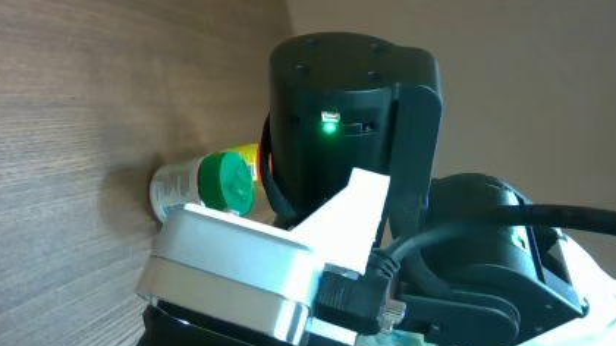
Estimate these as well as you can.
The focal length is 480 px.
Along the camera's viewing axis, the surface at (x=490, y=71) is 891 millimetres out.
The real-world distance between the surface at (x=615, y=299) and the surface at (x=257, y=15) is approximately 686 millimetres.
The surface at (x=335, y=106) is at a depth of 167 millimetres.
